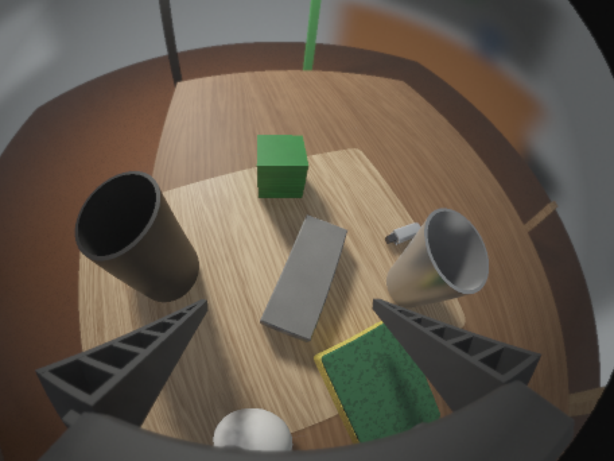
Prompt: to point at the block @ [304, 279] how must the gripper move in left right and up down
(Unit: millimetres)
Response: Right by 14 mm, then up by 5 mm

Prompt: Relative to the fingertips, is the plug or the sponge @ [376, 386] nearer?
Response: The sponge

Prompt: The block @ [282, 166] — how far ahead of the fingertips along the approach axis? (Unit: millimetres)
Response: Roughly 83 mm

